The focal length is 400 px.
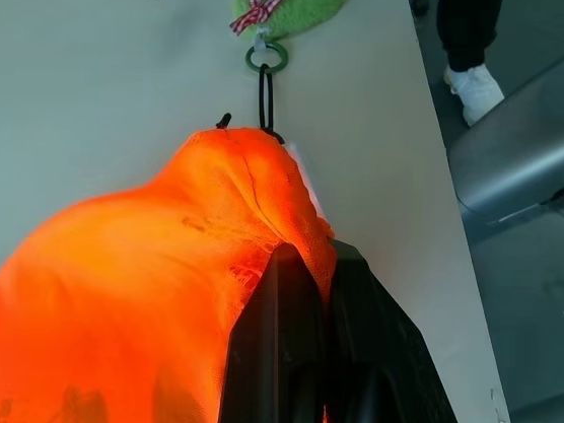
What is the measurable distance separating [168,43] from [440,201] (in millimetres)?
188

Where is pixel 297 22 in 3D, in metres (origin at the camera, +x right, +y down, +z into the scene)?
(0.008, -0.103, 0.221)

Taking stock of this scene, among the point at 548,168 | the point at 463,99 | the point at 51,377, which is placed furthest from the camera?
the point at 463,99

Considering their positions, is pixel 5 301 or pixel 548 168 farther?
pixel 548 168

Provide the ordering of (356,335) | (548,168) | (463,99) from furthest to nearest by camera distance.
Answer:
(463,99)
(548,168)
(356,335)

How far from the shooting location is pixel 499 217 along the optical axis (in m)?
0.383

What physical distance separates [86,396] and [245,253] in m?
0.078

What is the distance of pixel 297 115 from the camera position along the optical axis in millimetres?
190

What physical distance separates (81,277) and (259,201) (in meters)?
0.097

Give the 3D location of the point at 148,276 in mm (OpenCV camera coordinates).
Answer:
(-45, 22, 133)

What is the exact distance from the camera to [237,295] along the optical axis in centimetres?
10.6

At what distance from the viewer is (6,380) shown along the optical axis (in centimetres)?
14.1

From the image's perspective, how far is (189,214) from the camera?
0.392ft

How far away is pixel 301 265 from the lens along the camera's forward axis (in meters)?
0.077

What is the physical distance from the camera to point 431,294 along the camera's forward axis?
0.444ft

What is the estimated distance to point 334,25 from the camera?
219mm

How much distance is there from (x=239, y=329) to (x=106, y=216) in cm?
9.9

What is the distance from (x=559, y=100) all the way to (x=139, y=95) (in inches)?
12.27

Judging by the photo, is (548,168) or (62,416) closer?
(62,416)

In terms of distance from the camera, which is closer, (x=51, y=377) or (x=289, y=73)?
(x=51, y=377)

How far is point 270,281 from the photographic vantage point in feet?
0.243

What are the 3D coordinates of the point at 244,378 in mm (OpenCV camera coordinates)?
(-6, 26, 60)

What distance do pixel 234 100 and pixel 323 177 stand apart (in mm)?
69
